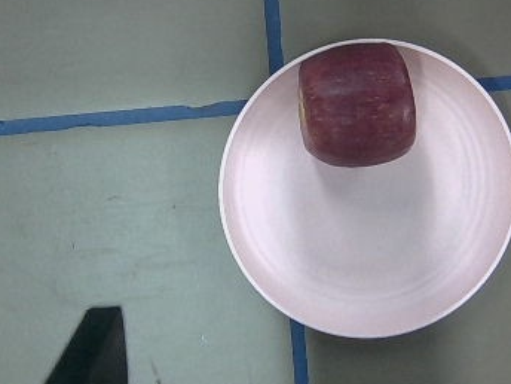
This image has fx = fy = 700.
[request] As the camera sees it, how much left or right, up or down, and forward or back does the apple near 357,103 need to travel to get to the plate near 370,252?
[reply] 2cm to the right, 10cm down, 9cm forward
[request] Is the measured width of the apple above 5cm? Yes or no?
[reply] yes
